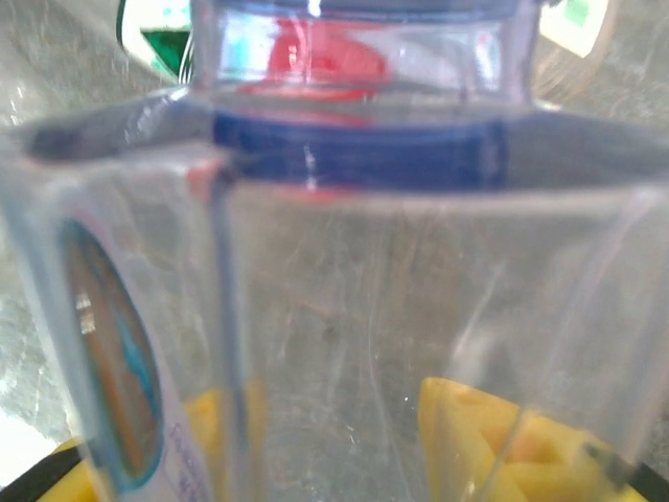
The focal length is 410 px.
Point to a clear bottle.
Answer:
[345, 314]

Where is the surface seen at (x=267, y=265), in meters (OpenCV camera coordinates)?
(-0.033, 0.008, 0.190)

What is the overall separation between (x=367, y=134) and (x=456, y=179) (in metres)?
0.054

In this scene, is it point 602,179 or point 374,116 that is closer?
point 374,116

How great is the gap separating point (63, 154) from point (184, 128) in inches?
2.02

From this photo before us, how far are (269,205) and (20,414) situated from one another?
12.7cm

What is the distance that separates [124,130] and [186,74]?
0.053 metres

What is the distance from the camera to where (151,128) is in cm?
18.4

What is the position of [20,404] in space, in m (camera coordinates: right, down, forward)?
(-0.120, 0.059, 0.153)

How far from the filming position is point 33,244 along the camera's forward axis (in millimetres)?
164

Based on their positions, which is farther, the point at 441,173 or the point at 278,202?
the point at 441,173

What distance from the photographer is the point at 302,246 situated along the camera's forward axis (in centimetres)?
19.6

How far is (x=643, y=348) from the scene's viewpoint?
24.9cm

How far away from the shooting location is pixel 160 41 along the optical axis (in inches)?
5.48

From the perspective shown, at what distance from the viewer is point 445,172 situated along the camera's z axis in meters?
0.220

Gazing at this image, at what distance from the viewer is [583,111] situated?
254mm

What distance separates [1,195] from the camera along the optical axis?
164 millimetres

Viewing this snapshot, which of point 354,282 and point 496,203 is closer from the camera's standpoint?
point 354,282
